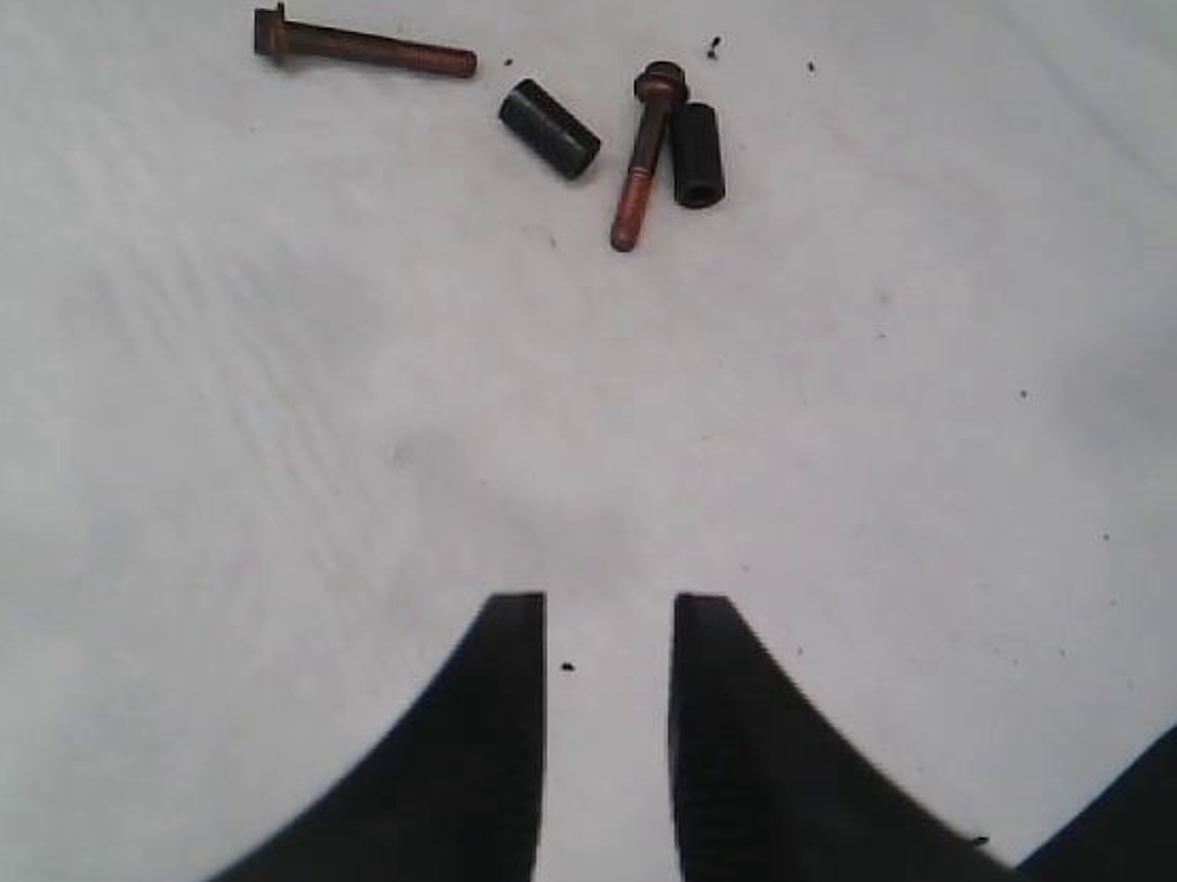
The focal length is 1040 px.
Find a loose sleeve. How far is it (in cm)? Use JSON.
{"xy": [550, 128], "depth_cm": 36.4}
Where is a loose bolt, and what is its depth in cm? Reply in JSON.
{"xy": [363, 47], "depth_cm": 36.6}
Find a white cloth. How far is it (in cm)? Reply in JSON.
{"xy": [240, 461], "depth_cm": 31.0}
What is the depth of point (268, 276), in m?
0.336
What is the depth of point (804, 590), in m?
0.334
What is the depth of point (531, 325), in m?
0.351
